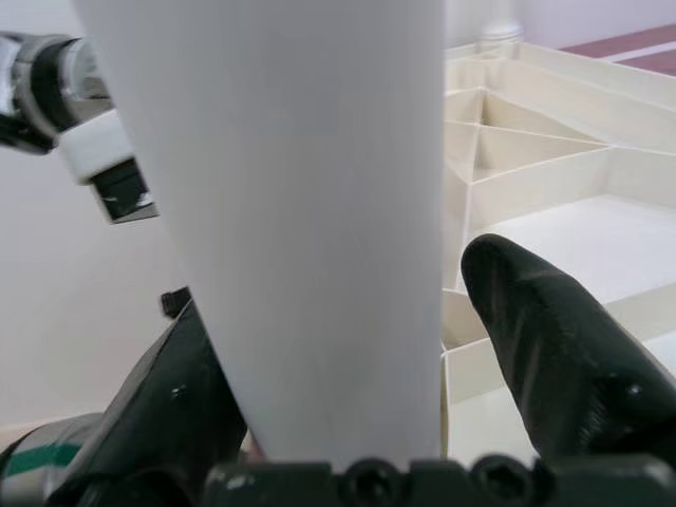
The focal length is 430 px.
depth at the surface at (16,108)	23.5 centimeters
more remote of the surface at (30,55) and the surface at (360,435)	the surface at (30,55)
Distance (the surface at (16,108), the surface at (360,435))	26.9 centimeters
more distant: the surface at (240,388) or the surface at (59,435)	the surface at (59,435)
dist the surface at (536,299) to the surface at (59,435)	33.4 centimeters
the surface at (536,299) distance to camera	7.2 centimeters
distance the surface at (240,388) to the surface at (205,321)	1.2 centimeters
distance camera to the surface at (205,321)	6.2 centimeters
